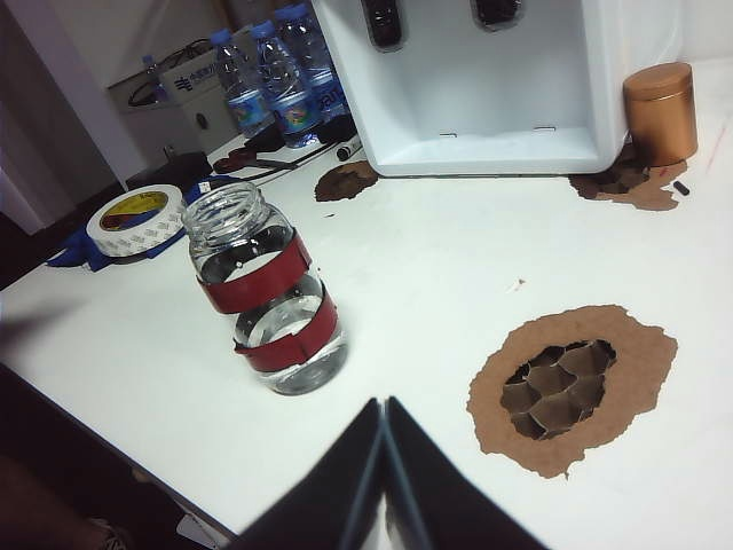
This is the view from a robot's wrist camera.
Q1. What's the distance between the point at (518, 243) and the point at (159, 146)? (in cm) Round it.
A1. ~209 centimeters

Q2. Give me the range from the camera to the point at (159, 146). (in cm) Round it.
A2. ~215 centimeters

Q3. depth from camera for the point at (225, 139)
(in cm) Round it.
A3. ~200 centimeters

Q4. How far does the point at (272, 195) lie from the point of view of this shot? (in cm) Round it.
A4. ~64 centimeters

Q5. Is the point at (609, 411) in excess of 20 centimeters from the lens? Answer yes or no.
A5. yes

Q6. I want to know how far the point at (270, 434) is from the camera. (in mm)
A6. ~312 millimeters

